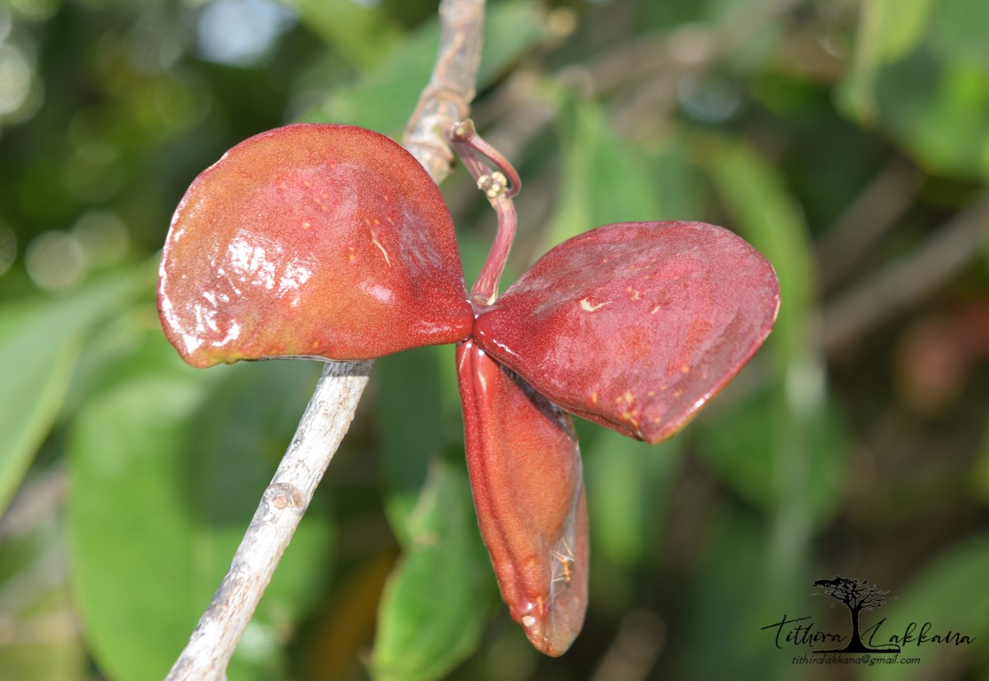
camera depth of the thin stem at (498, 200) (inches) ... 6.2
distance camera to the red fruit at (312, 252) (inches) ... 5.8
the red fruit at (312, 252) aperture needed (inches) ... 0.9
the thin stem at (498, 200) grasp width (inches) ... 0.1
